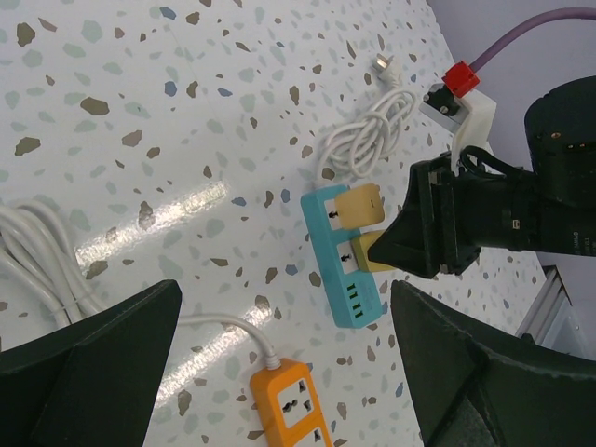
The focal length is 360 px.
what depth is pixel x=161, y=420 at That's 29.7 centimetres.
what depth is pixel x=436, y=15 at That's 67.0 centimetres.
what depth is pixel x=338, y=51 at That's 49.2 centimetres.
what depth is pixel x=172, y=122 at That's 34.4 centimetres.
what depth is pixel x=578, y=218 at That's 23.4 centimetres.
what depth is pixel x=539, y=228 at That's 25.3 centimetres.
